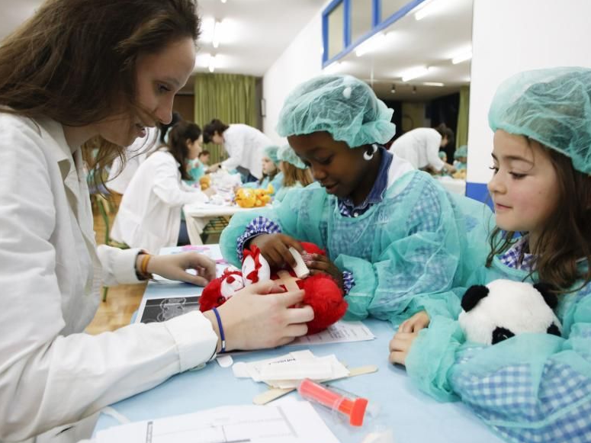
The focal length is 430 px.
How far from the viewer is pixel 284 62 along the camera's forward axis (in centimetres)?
789

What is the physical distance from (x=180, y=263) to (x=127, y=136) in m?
0.55

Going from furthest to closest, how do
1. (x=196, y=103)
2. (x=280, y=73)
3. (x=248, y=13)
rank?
1. (x=196, y=103)
2. (x=280, y=73)
3. (x=248, y=13)

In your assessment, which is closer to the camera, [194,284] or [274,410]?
[274,410]

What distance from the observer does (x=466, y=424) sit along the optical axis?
26.3 inches

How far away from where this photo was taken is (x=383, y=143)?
137cm

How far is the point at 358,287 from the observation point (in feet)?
3.65

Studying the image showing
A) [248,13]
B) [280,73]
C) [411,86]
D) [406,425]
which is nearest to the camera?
[406,425]

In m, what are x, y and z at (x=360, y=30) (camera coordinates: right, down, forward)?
(0.66, -1.91, 4.31)

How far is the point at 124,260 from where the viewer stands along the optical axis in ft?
4.93

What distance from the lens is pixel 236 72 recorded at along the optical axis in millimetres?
10448

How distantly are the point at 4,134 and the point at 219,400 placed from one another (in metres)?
0.59

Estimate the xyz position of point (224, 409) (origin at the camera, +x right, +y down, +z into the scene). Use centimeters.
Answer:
(-11, 30, 69)

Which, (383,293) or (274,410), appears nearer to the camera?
(274,410)

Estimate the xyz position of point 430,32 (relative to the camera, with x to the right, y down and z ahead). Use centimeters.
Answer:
(94, -131, 294)

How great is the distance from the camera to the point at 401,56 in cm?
338

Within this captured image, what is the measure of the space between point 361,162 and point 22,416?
3.33ft

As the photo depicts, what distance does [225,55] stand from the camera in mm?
8524

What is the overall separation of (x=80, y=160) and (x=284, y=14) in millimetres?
5546

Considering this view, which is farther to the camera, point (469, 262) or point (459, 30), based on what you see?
point (459, 30)

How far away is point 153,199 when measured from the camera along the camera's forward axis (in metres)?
3.57

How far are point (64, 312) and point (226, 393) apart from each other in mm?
403

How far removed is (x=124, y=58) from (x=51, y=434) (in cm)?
76
